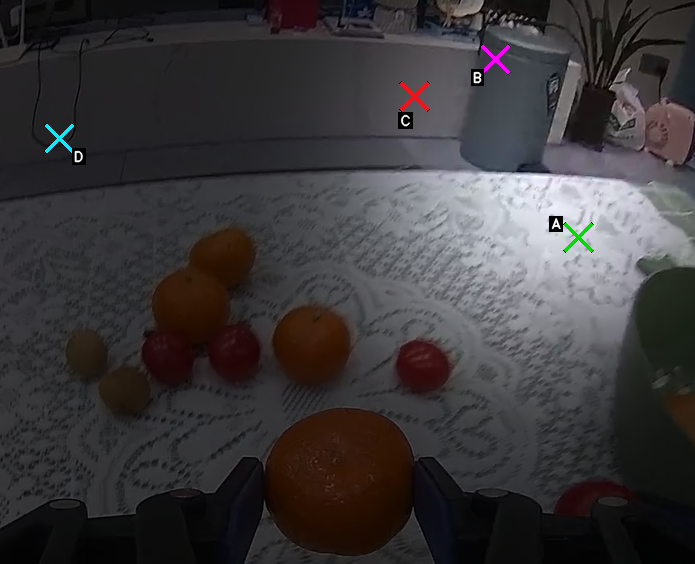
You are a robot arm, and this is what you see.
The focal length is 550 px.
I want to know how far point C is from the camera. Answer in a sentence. In camera coordinates, point C has a depth of 1587 mm.
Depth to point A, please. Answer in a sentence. The z-distance from the camera to point A is 485 mm.
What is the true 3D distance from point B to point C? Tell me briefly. Straight-line distance, point B to point C: 284 mm.
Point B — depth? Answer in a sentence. Point B has a depth from the camera of 1395 mm.
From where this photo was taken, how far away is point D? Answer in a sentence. The distance between the camera and point D comes out to 1371 mm.
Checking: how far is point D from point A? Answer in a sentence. The estimated distance from point A to point D is 1404 mm.
